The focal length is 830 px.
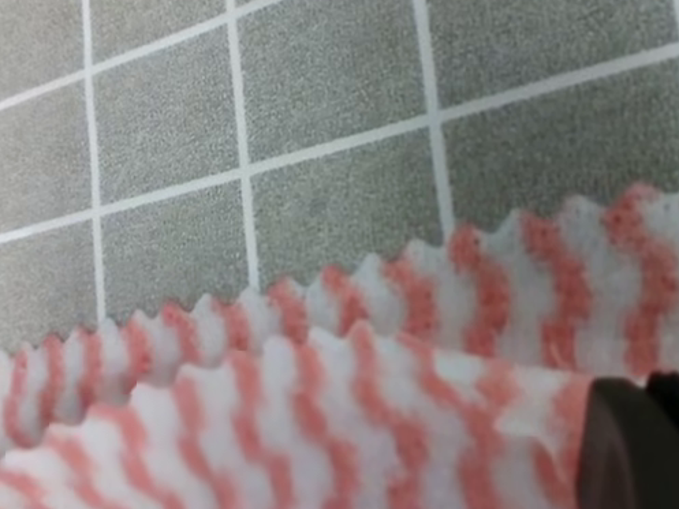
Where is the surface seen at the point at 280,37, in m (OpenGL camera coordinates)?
(-0.014, 0.050, -0.192)

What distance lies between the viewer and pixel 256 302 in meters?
0.185

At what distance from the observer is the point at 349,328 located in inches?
6.72

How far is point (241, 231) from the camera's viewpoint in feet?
0.627

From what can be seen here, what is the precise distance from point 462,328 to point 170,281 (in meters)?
0.077

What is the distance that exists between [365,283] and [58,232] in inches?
3.78

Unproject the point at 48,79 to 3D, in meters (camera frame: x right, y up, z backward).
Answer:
(-0.081, 0.049, -0.231)

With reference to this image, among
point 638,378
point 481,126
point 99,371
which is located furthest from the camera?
point 99,371

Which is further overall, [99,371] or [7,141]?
[7,141]

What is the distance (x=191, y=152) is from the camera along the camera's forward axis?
0.202 metres

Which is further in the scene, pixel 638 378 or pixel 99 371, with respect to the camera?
pixel 99 371

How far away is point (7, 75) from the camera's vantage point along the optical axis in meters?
0.241

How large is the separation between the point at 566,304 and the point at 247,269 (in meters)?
0.073

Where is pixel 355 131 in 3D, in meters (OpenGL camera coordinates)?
(0.004, 0.026, -0.178)

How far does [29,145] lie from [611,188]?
0.159 m

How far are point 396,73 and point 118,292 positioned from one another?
3.52 inches

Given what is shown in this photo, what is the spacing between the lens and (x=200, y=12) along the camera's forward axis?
0.672 feet

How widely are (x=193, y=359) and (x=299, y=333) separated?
0.030m

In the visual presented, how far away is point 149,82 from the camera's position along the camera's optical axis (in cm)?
21.1

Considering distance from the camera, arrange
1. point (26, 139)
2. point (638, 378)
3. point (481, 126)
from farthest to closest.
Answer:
point (26, 139)
point (481, 126)
point (638, 378)

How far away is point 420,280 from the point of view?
0.545 ft

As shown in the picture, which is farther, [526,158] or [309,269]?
[309,269]

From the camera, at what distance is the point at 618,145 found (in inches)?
5.93
